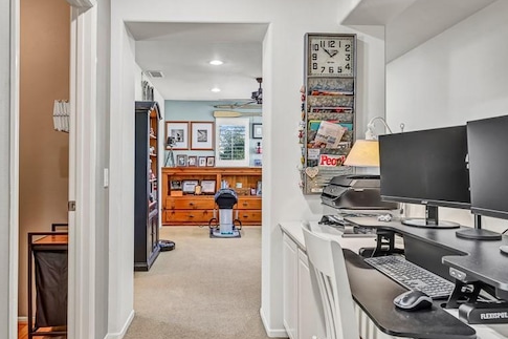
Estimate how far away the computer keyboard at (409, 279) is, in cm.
149.8
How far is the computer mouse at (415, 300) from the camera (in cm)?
114.6
